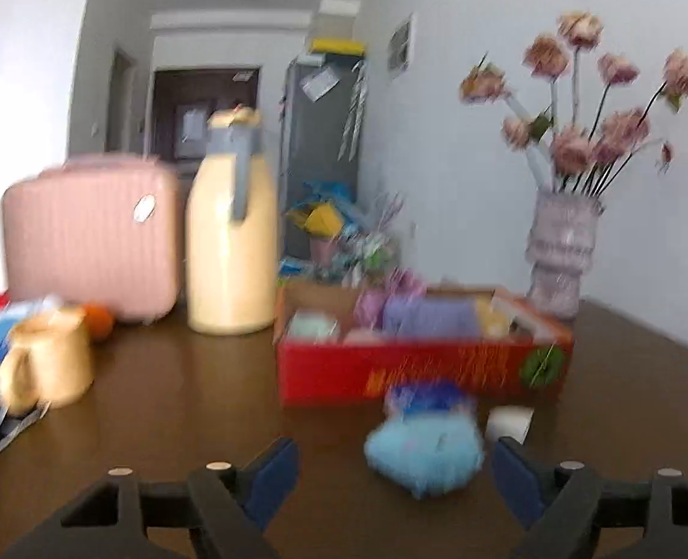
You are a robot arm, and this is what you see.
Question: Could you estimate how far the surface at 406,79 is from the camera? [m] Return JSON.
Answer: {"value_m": 2.288}

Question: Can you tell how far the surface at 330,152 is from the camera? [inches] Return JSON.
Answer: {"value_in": 126.2}

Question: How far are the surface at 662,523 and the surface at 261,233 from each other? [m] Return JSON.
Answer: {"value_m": 0.609}

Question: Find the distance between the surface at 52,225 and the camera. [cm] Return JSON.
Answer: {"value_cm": 57.0}

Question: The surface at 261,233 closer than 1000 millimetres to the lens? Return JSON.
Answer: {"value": true}

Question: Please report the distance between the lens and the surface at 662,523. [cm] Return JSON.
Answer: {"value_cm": 5.4}

